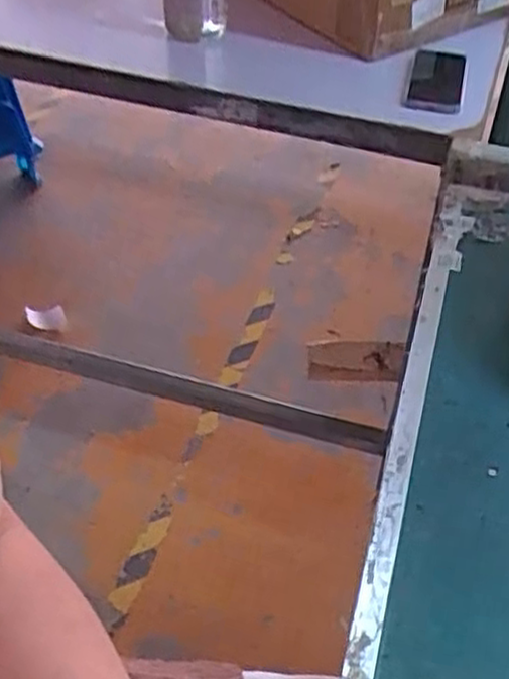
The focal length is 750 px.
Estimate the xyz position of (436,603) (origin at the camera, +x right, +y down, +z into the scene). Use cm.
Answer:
(12.6, 18.3, 49.8)

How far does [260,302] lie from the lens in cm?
185.9

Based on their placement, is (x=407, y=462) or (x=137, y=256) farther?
(x=137, y=256)

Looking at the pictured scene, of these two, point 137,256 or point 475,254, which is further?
point 137,256

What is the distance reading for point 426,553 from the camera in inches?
20.88

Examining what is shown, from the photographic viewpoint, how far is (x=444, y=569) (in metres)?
0.52

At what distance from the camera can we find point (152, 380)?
1498 mm

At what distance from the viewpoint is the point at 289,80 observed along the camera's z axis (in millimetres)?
1016

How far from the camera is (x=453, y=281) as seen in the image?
74.8 cm

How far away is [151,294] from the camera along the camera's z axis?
1934mm

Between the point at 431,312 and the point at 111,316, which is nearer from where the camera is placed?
the point at 431,312

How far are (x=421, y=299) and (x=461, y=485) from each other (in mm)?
217

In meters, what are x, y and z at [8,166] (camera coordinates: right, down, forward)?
(-0.654, -0.457, 2.122)

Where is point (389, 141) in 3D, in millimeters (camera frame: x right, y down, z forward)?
(169, -245, 942)

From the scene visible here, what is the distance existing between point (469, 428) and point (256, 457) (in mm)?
929

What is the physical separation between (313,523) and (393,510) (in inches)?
34.78

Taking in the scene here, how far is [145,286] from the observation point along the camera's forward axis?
1.95m

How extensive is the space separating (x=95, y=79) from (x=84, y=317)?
3.152ft

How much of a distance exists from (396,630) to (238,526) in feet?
3.12

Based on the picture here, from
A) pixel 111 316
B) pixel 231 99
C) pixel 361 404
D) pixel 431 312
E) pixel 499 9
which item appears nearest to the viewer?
pixel 431 312

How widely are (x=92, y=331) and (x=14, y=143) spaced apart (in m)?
0.59

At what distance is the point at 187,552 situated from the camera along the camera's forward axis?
1.38 metres

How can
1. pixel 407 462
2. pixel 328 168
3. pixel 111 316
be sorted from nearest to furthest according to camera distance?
pixel 407 462, pixel 111 316, pixel 328 168
